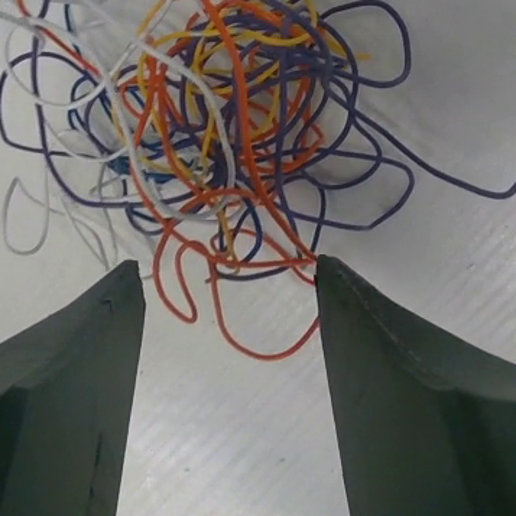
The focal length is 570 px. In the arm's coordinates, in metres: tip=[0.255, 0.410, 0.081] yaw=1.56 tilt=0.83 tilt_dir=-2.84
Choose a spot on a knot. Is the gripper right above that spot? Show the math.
Knot: pixel (211, 125)
Spot straight below the gripper: (286, 234)
Gap right in the image: about -0.025 m
Gap up in the image: about 0.040 m
Image right, in the arm's axes = (cos(yaw), sin(yaw)) = (cos(1.56), sin(1.56)) = (0.011, 1.000)
Image up, in the arm's axes = (-sin(yaw), cos(yaw)) = (-1.000, 0.011)
Move = gap right * image right + gap up * image up = -0.025 * (0.011, 1.000) + 0.040 * (-1.000, 0.011) = (-0.040, -0.025) m
New position = tip + move = (0.255, 0.410) + (-0.040, -0.025) = (0.215, 0.385) m
Distance to move = sqrt((-0.040)^2 + (-0.025)^2) = 0.047 m
Lined up (within 0.02 m)? 0.047 >= 0.02, so no
